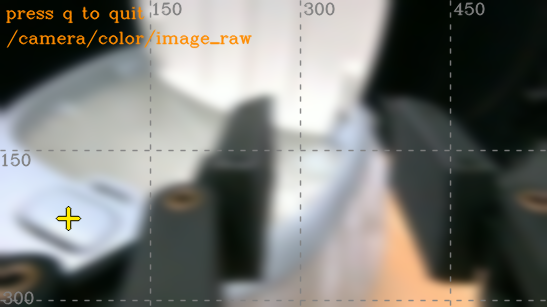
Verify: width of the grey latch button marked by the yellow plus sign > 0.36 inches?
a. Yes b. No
a. Yes
